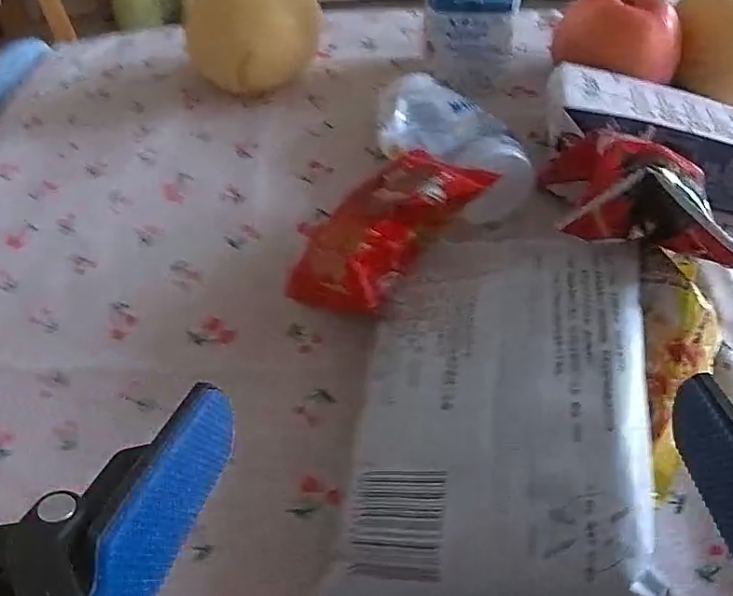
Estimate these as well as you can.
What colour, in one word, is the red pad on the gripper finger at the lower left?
Blue
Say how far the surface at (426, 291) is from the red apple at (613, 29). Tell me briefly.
They're about 184 millimetres apart.
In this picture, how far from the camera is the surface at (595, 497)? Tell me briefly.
The surface at (595, 497) sits about 128 millimetres away.
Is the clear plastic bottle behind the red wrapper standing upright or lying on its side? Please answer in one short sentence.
The bottle is lying on its side.
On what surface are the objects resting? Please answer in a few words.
A white cherry-print tablecloth
